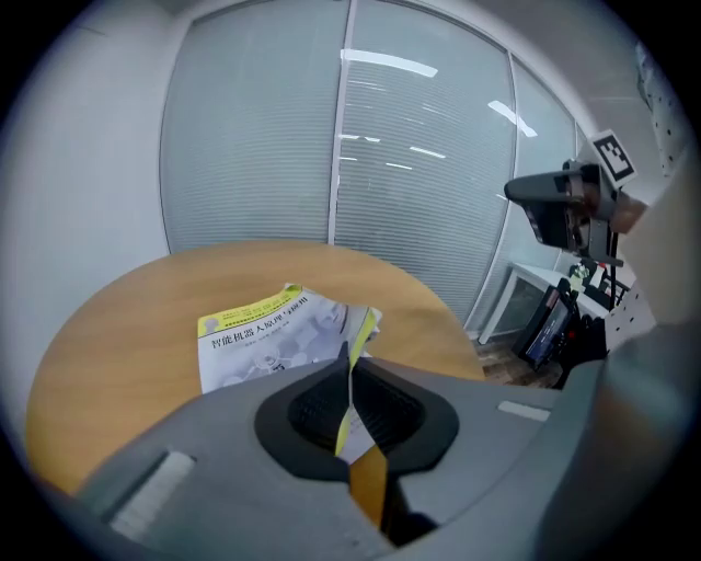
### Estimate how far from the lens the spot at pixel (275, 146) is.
It's about 62.1 centimetres away.

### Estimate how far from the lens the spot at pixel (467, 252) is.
It's about 91.8 centimetres away.

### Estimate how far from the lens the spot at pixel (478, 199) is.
It's about 77.7 centimetres away.

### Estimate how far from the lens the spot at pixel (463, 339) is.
It's about 25.7 centimetres away.

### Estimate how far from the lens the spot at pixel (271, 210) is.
It's about 75.5 centimetres away.

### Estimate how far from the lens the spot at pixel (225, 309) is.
It's about 25.2 centimetres away.

